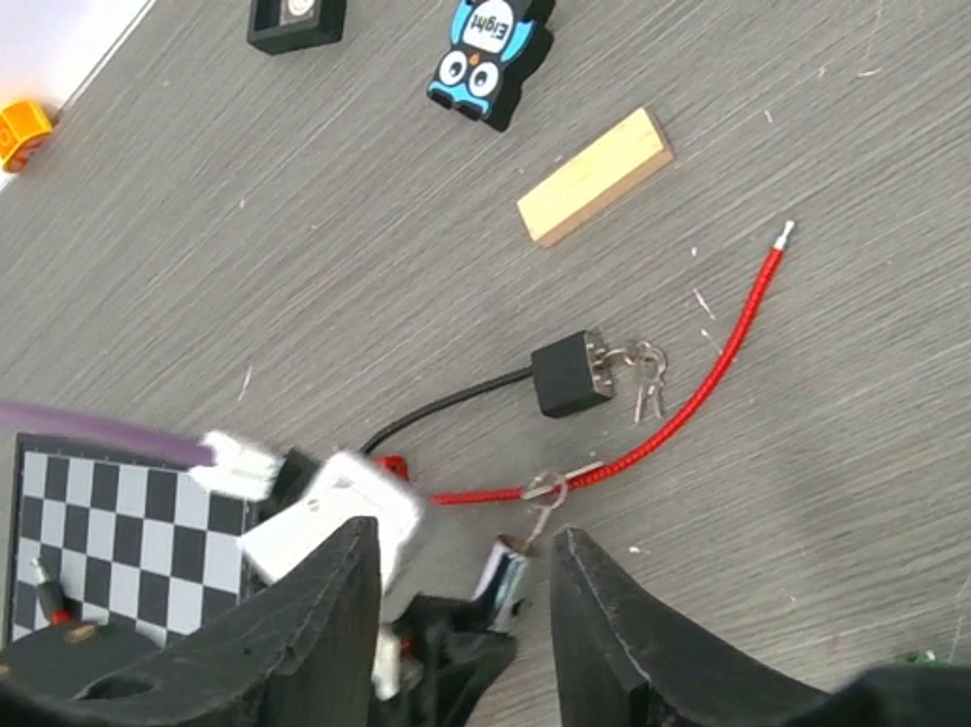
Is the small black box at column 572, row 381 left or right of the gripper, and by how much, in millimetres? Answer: right: 45 millimetres
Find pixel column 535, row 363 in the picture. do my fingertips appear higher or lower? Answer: lower
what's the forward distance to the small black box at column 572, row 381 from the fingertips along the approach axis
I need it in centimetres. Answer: roughly 18.4 centimetres
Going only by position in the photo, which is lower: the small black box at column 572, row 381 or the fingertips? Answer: the fingertips
